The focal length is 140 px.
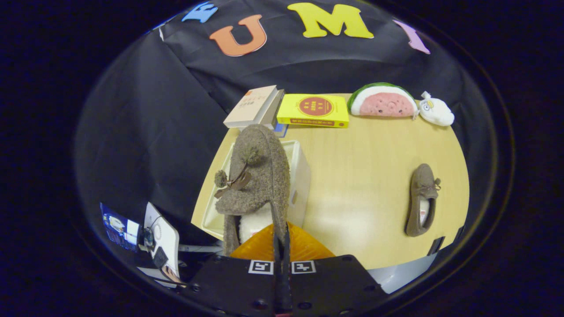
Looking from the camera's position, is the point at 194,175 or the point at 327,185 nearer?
the point at 327,185

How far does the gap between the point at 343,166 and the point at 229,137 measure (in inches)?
21.07

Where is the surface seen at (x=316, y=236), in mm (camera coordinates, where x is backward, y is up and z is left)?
(-319, -228, -80)

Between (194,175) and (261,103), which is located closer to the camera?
(261,103)

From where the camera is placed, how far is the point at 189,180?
840 mm

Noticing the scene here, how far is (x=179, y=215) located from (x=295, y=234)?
3.618ft

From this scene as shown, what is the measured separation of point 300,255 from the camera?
0.078 m

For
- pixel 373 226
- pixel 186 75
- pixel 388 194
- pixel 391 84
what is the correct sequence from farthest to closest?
pixel 186 75, pixel 391 84, pixel 388 194, pixel 373 226

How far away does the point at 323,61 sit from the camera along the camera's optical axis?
535mm

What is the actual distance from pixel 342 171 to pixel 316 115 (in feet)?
0.812

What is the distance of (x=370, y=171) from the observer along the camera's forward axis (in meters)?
0.376

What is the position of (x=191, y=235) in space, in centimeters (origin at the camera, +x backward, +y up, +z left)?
(-81.1, -71.3, 78.3)

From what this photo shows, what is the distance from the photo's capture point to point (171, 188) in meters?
0.716

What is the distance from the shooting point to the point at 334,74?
59.1 centimetres

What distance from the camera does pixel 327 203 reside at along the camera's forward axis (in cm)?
36.5

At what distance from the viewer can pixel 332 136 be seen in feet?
1.591

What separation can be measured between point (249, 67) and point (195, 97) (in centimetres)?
44.0
